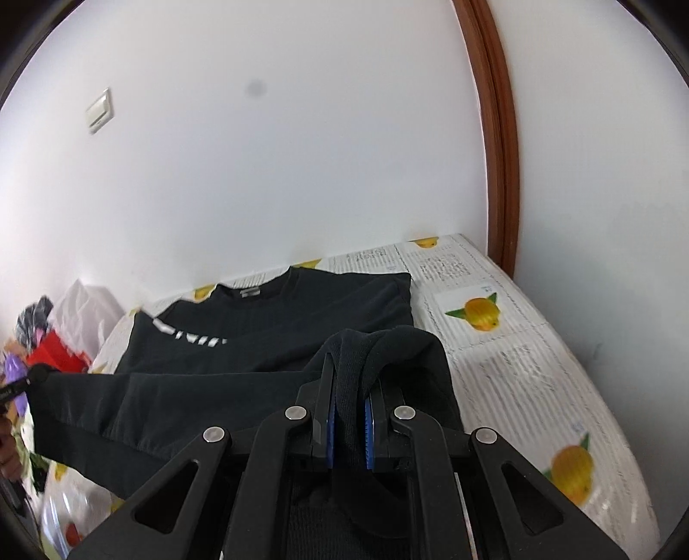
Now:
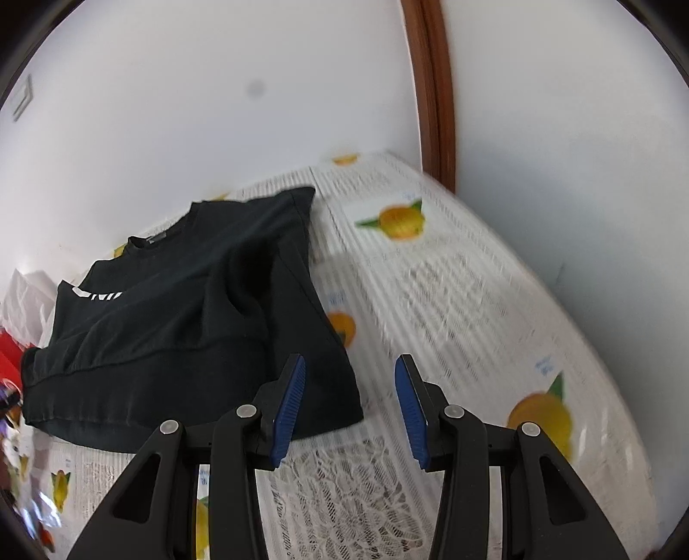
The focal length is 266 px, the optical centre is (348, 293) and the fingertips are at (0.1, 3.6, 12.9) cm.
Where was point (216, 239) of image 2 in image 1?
[322, 309]
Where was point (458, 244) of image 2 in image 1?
[524, 335]
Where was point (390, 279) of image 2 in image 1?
[476, 364]
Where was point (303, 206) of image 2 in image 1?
[405, 294]
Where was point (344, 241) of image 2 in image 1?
[439, 328]
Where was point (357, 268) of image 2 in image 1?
[452, 353]
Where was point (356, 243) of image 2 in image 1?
[449, 330]
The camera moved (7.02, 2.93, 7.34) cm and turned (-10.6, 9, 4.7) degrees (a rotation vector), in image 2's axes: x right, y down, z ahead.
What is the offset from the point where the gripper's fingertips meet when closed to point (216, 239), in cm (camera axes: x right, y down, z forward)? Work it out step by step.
Match in image 1: (322, 309)
Lens distortion: too large to triangulate
Depth ≈ 30.5 cm
Right of the camera ≈ -16.8 cm
Down from the camera ≈ -6.9 cm
Offset = (right, down, depth) - fingertips = (-16.8, -6.9, 30.5) - (0.1, 3.6, 12.9) = (-16.9, -10.5, 17.6) cm
Between the fingers? no
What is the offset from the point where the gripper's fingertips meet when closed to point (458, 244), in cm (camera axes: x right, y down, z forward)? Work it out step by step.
Match in image 1: (524, 335)
Lens distortion: too large to triangulate
Depth ≈ 24.6 cm
Right of the camera ≈ 10.9 cm
Down from the camera ≈ -4.9 cm
Offset = (right, down, depth) - fingertips = (10.9, -4.9, 24.6) - (0.1, 3.6, 12.9) = (10.8, -8.5, 11.7) cm
Between the fingers? no
